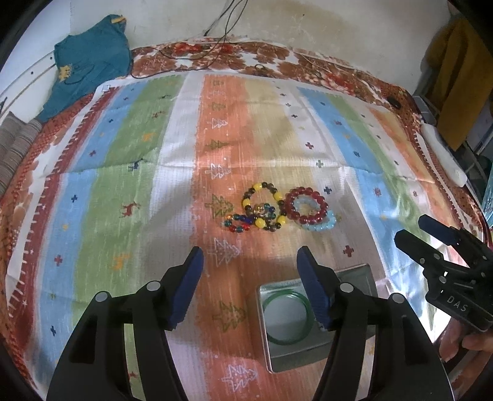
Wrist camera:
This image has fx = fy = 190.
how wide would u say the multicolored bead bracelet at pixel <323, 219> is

Roughly 93 mm.

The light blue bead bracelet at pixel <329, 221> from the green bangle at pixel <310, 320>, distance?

Roughly 154 mm.

